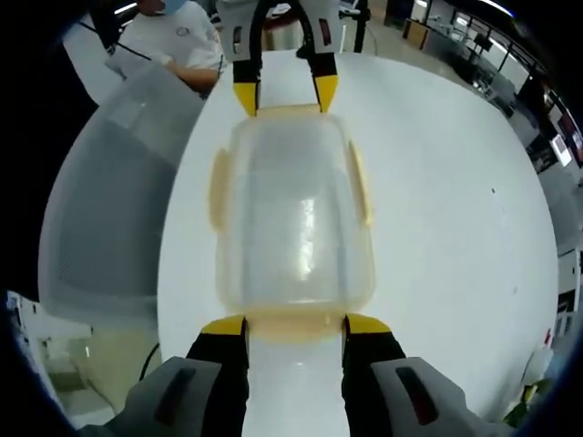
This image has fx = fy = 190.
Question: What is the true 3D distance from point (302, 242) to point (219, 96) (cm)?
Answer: 36 cm

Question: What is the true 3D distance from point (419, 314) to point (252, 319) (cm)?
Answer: 20 cm

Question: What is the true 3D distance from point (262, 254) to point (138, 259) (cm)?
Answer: 20 cm

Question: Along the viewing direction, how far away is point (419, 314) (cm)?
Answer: 18 cm

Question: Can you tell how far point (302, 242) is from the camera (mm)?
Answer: 174 mm

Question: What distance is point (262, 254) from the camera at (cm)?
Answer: 17 cm

